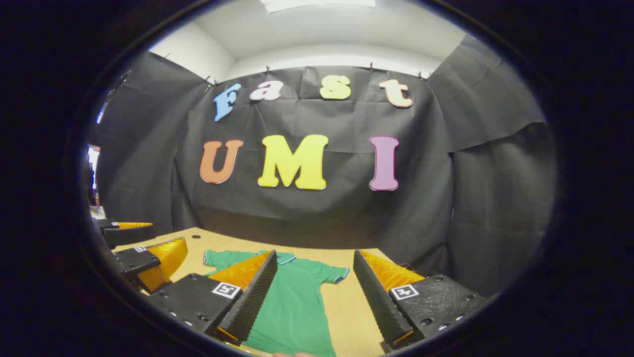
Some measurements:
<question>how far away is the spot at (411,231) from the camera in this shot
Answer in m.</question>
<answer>0.674</answer>
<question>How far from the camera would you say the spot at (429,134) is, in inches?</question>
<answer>28.8</answer>
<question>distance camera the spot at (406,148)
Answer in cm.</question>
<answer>73.6</answer>
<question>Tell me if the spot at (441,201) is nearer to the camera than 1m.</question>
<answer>Yep.</answer>
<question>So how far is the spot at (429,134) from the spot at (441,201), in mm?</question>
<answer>446</answer>
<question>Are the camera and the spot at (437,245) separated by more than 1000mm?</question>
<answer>Nope.</answer>
